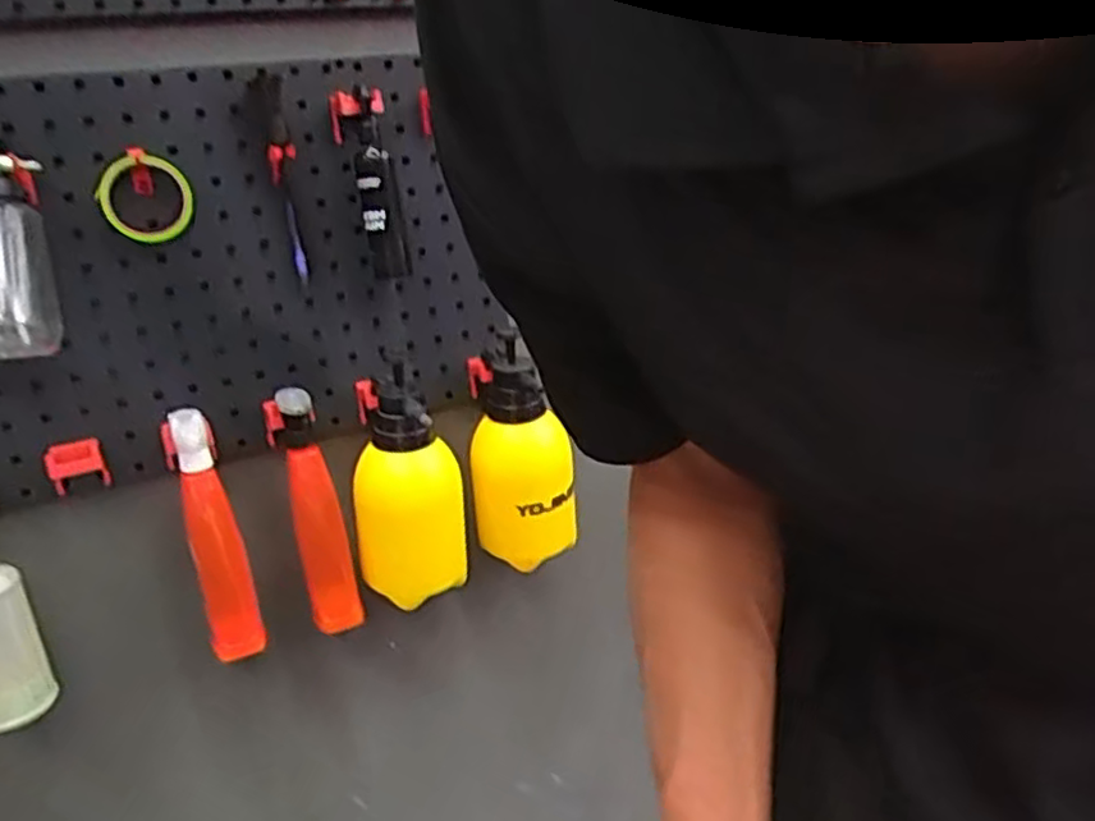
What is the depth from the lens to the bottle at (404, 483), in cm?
102.2
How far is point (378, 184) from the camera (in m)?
0.969
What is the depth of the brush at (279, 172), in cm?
98.3
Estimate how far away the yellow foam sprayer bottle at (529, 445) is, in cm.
107.9
